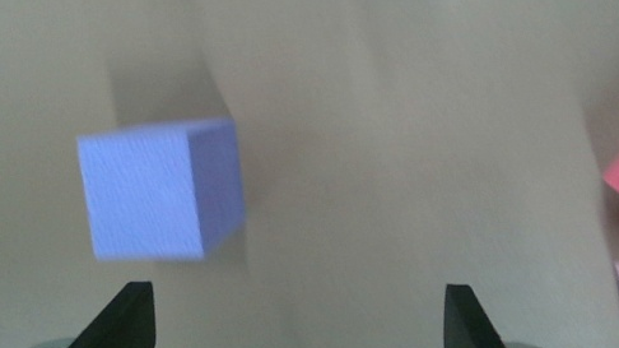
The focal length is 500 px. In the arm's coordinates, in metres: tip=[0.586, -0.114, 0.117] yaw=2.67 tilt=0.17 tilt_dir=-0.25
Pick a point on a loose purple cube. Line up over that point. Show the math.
Loose purple cube: pixel (161, 189)
Where the gripper would land: (347, 207)
Offset right in the image ≈ -0.082 m
Offset up in the image ≈ 0.023 m
Image right, in the arm's axes = (cos(yaw), sin(yaw)) = (cos(2.67), sin(2.67)) = (-0.891, 0.454)
Image up, in the arm's axes = (-sin(yaw), cos(yaw)) = (-0.454, -0.891)
Move = offset right × image right + offset up × image up = -0.082 × (-0.891, 0.454) + 0.023 × (-0.454, -0.891) = (0.063, -0.058) m
Goal = tip + move = (0.586, -0.114) + (0.063, -0.058) = (0.649, -0.172) m
Distance to move = √(0.063² + (-0.058)²) = 0.086 m
Lined up before the move (within 0.02 m)? 0.086 ≥ 0.02, so no
